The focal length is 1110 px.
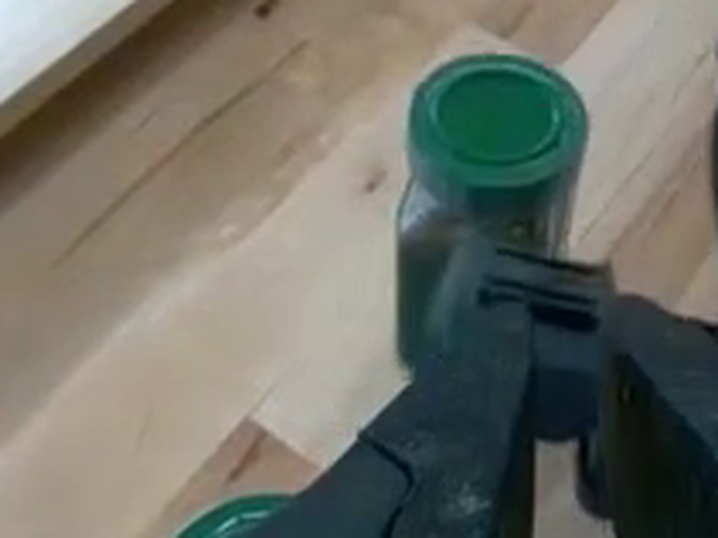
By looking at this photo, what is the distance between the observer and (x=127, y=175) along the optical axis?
39.9cm

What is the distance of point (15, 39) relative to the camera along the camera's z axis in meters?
0.377

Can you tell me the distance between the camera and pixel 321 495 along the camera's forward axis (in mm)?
69

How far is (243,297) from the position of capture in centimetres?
36.8

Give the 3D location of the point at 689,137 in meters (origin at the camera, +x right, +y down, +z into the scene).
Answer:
(0.122, -0.048, 0.397)

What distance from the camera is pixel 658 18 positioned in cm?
43.3

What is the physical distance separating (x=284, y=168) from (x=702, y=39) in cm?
17.5

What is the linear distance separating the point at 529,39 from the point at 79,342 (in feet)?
0.670

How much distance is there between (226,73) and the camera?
1.396ft

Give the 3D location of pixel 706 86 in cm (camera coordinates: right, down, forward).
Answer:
(13.4, -7.0, 41.1)

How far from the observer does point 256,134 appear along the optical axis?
0.408m

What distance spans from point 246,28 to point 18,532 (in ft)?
0.683

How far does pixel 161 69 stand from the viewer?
0.428m

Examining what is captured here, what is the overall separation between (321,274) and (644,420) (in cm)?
28.8

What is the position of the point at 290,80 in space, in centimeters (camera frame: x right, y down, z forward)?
(-2.5, -7.3, 42.2)

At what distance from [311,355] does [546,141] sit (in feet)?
0.413

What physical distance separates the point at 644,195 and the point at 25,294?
0.212m

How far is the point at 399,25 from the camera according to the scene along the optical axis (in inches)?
17.17
